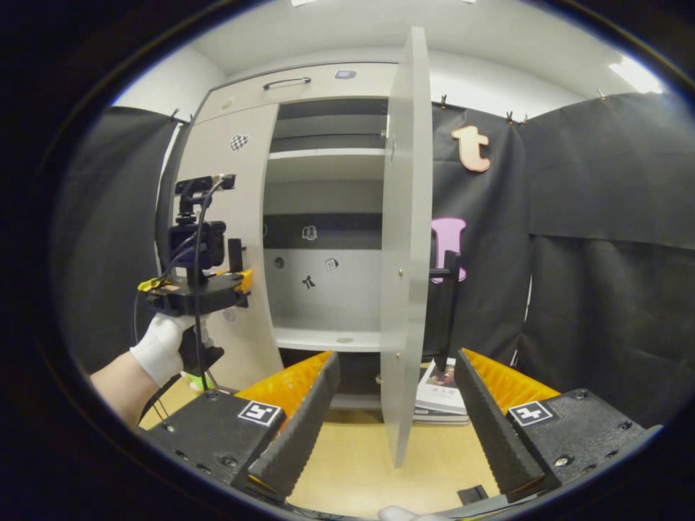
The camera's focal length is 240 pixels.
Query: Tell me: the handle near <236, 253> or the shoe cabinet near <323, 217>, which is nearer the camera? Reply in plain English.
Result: In the comparison between the handle near <236, 253> and the shoe cabinet near <323, 217>, the closer to the camera is the handle.
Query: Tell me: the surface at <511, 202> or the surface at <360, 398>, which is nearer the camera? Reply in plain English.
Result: In the comparison between the surface at <511, 202> and the surface at <360, 398>, the closer to the camera is the surface at <360, 398>.
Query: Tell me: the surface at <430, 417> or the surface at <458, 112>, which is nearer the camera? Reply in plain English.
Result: In the comparison between the surface at <430, 417> and the surface at <458, 112>, the closer to the camera is the surface at <430, 417>.
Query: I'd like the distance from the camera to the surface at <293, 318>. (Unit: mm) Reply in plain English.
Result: Relative to the camera, the surface at <293, 318> sits at a depth of 762 mm.
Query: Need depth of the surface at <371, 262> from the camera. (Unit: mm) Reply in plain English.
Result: Along the camera's viewing axis, the surface at <371, 262> is 758 mm out.
